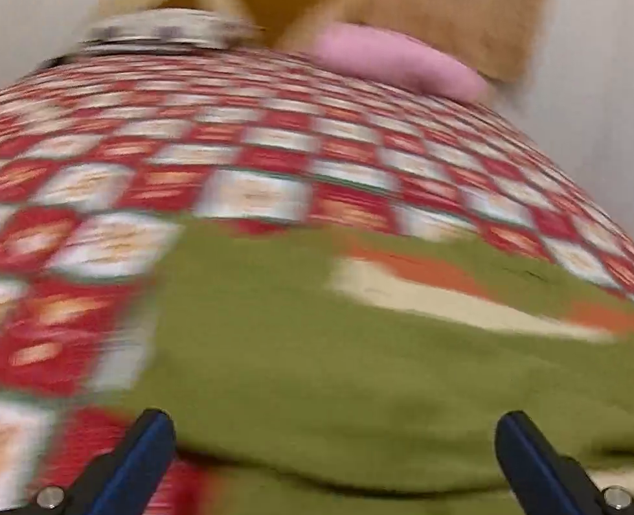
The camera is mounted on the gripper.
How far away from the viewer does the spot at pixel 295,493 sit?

It's 5.5 inches away.

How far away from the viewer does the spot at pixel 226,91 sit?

It's 29.5 inches away.

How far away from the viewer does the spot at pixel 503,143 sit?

It's 34.1 inches away.

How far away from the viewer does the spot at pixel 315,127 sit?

It's 23.8 inches away.

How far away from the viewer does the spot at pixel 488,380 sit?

It's 8.1 inches away.

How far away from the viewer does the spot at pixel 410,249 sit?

It's 13.0 inches away.

